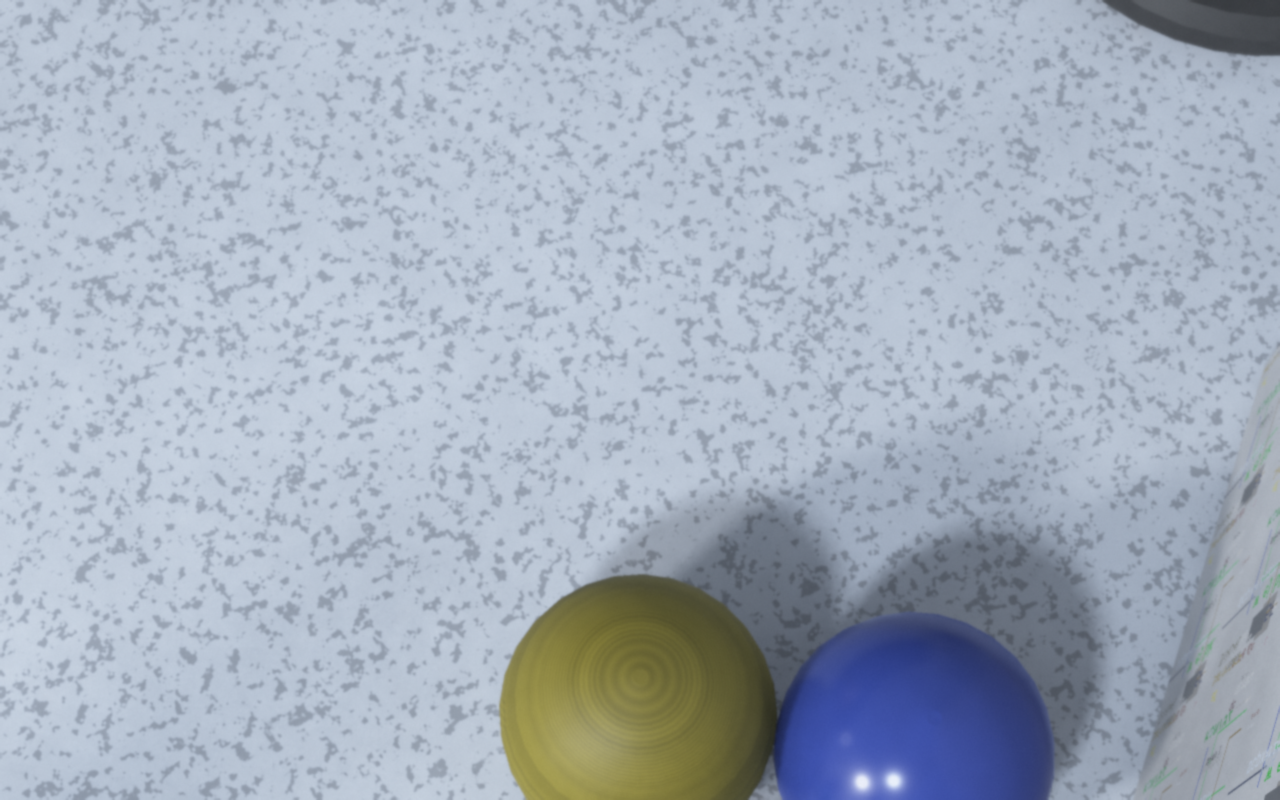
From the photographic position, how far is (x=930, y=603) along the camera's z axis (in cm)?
53.2

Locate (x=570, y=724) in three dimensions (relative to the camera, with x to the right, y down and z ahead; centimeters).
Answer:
(-1.6, 7.3, 45.5)

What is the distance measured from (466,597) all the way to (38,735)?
0.114 metres

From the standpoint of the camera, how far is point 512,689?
18.54 inches

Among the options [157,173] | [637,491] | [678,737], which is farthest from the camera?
[157,173]

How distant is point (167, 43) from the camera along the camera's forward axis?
23.39 inches

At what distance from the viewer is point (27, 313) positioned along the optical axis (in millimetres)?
559

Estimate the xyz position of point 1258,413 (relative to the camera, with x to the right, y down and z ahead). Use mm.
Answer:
(166, 4, 540)

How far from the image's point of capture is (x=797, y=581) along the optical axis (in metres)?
0.533

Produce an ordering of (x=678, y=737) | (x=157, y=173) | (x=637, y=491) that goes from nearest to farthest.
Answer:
(x=678, y=737), (x=637, y=491), (x=157, y=173)

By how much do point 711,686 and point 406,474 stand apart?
125 millimetres

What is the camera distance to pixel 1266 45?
58.9 cm

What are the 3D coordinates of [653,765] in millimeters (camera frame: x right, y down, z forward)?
(3, 82, 452)

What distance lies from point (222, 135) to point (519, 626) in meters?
0.172

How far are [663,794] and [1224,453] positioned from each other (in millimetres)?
196

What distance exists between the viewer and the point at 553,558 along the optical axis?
534 mm

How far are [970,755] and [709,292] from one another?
168mm

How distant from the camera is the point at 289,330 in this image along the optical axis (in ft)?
1.833

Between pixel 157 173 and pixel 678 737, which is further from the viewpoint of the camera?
pixel 157 173

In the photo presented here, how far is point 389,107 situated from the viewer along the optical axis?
587mm

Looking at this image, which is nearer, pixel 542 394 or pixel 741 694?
pixel 741 694

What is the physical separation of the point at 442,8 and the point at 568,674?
0.233 metres
